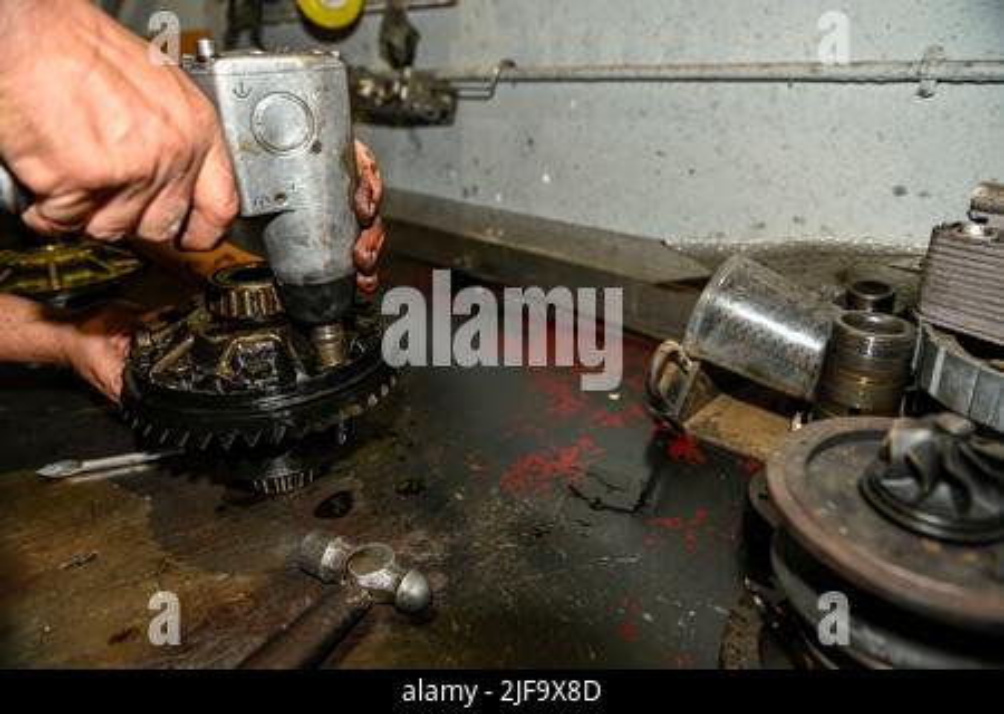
Is the breadth of the metal cylinder sleeve near (761, 329) smaller than 0.04 m? Format: JSON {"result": false}
What's the actual width across the differential assembly near (253, 378) (m)? Format: JSON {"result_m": 0.203}
distance from camera to the metal cylinder sleeve near (761, 329) (m)? Format: JSON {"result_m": 0.726}
